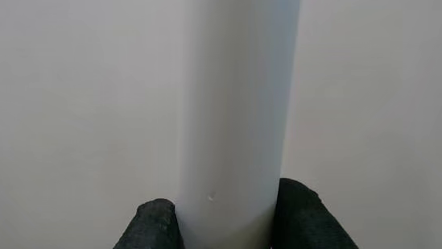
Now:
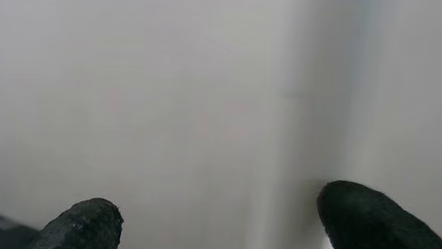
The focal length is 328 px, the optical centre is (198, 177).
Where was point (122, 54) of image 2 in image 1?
[64, 97]
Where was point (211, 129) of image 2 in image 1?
[162, 172]
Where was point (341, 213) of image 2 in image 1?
on the gripper
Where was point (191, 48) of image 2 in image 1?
[136, 92]
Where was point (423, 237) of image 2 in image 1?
on the gripper
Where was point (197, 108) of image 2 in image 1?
[146, 151]
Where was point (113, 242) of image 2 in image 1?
on the gripper
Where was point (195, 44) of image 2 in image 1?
[139, 88]
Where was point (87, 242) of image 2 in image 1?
on the gripper
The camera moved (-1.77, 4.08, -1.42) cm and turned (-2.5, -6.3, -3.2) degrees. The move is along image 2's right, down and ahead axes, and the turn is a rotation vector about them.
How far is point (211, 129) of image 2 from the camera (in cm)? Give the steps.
Match in image 1: (162, 172)
Lens distortion: small
Corrected for the turn = (162, 172) rotated by (2.5, 6.3, 3.2) degrees = (199, 157)
Shift in y = 157 - 129 = 28 px
Pixels from centre = 157 - 177 = -20 px
Depth = (focal length · move down - pixels from centre · move ahead) / shift = (328 · 4.08 - (-20) · (-1.42)) / 28 = (1338.24 - 28.4) / 28 = 1309.84 / 28 = 46.8 cm
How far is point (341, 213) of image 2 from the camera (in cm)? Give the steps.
Match in image 1: it moves with the camera, so can't triangulate
Depth ≈ 8.7 cm
